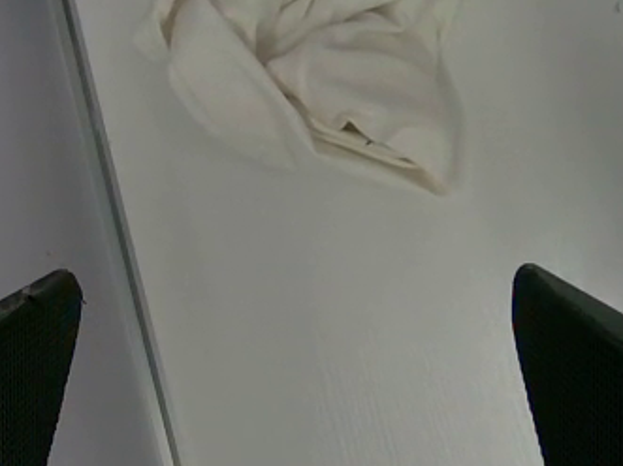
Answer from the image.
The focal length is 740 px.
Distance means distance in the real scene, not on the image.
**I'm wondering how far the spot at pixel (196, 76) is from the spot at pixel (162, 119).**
About 0.119 meters

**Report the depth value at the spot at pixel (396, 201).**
About 0.418 meters

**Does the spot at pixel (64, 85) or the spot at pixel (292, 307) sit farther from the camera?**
The spot at pixel (64, 85)

